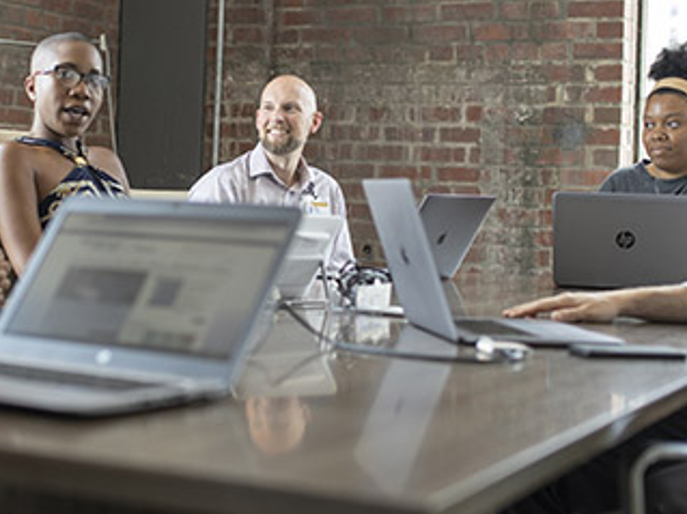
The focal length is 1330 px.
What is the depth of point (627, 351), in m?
2.160
